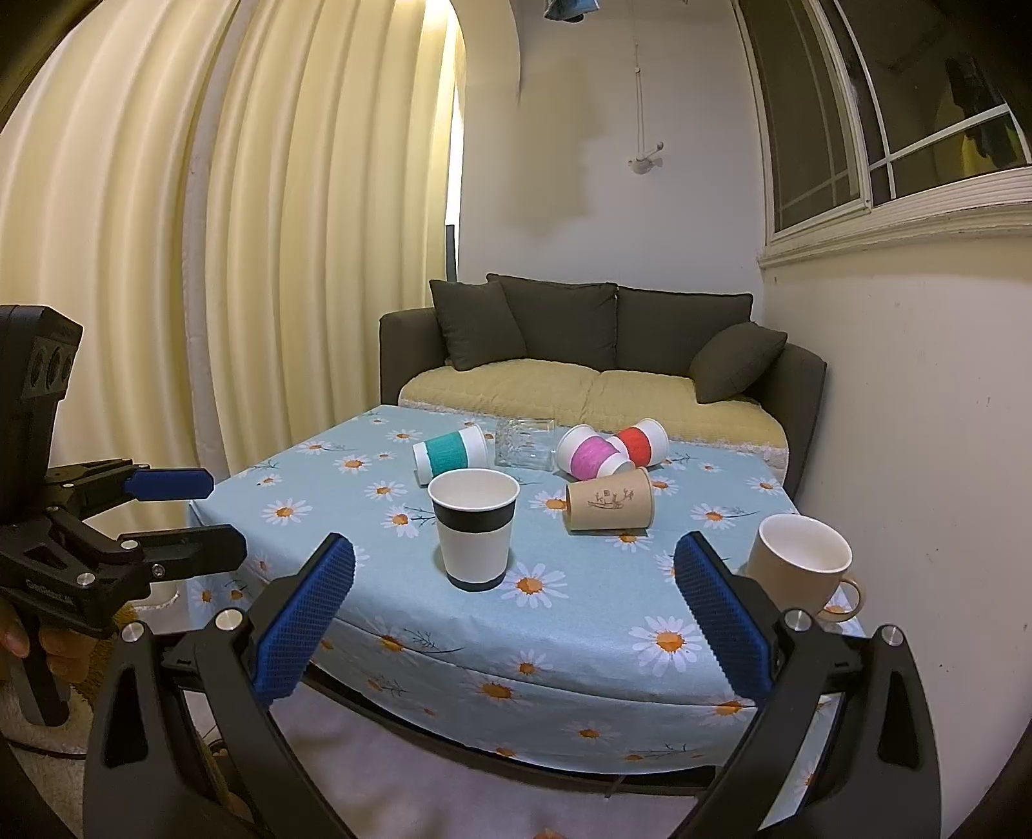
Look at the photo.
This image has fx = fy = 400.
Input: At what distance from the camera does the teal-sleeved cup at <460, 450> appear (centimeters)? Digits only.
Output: 50.4
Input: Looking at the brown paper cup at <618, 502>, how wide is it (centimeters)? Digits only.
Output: 5.6
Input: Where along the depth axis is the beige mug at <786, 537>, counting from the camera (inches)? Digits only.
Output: 12.1
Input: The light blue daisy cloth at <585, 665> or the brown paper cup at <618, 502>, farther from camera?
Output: brown paper cup
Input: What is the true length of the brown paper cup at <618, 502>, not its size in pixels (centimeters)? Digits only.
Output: 9.2
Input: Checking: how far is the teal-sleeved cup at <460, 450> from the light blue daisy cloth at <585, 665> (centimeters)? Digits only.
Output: 31.2
